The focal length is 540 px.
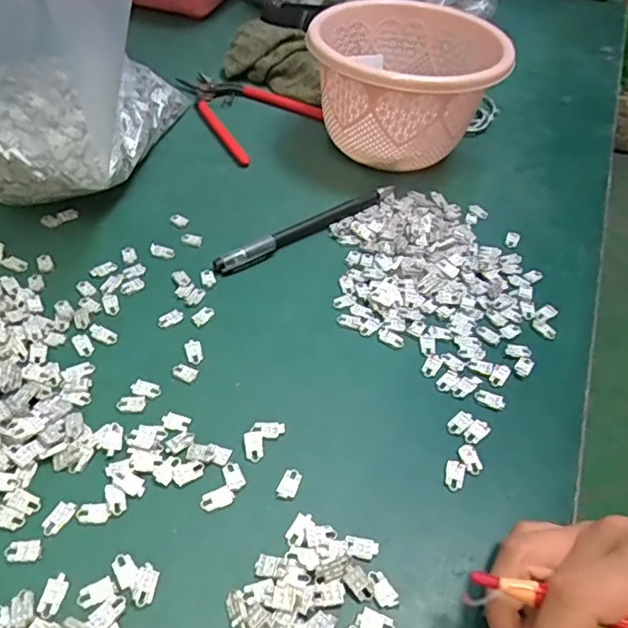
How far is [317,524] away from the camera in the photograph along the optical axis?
238mm

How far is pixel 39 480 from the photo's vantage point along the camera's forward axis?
0.240m

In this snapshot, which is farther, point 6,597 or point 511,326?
point 511,326

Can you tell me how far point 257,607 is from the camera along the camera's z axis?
21.1 centimetres

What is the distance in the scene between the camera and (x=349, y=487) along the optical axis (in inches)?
10.01

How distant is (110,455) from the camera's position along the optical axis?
25.3cm

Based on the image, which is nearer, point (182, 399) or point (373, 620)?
point (373, 620)

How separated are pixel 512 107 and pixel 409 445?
410mm

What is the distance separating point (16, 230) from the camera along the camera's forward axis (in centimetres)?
35.7

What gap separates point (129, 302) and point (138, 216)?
0.089 m

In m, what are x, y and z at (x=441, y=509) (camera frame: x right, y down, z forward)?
(0.059, 0.092, 0.253)

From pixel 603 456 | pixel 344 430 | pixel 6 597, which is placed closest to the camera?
pixel 6 597

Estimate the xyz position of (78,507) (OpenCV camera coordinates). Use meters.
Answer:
(-0.106, 0.087, 0.233)

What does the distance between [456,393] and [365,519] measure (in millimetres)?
92

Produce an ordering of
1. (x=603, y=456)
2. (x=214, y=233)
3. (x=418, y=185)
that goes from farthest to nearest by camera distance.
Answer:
(x=603, y=456) → (x=418, y=185) → (x=214, y=233)

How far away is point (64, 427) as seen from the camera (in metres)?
0.259

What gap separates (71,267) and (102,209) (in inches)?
2.56

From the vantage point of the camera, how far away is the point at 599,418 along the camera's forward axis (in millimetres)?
1230

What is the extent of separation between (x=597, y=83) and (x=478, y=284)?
40.8 cm

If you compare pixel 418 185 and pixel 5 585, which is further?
pixel 418 185

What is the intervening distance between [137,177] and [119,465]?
0.250 m

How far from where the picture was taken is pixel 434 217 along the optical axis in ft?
1.313

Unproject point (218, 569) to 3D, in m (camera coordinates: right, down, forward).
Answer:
(-0.041, 0.109, 0.224)
